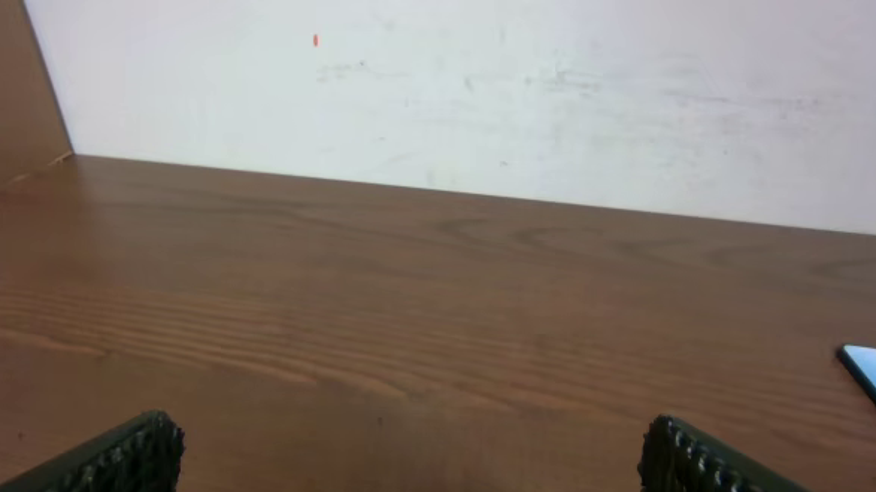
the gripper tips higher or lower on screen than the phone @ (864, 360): lower
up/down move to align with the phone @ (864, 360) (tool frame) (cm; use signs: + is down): +15.2
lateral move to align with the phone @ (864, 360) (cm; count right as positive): +34.4
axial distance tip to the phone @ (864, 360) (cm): 22.9
